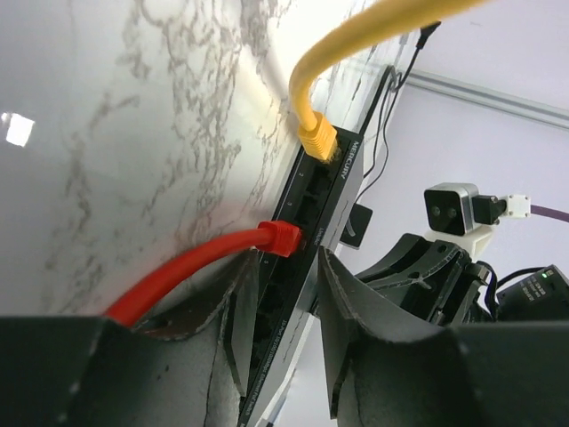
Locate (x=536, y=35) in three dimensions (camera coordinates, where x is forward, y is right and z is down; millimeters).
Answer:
(524, 375, -273)

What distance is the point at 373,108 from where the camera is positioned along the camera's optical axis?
34.5 centimetres

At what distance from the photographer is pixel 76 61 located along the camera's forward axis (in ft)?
0.154

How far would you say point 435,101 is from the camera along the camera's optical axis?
0.773 m

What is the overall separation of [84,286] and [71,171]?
23mm

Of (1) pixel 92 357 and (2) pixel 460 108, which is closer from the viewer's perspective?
(1) pixel 92 357

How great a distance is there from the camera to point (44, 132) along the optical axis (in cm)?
4.6

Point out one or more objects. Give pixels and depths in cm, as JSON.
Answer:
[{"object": "yellow plug", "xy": [317, 138], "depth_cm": 13.6}, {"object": "red plug", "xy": [283, 238], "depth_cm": 13.8}]

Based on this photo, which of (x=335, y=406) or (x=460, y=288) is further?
(x=460, y=288)

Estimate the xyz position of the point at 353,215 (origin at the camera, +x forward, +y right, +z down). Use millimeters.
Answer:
(497, 91, 1)

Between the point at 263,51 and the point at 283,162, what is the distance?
2.26 inches

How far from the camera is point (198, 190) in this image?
90 mm

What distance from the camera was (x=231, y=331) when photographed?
0.283ft

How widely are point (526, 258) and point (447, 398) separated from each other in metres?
0.840

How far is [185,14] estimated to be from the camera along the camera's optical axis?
63 mm

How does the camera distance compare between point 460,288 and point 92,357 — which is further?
point 460,288

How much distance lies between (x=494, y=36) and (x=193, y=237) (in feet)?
2.168

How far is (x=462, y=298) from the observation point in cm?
26.3
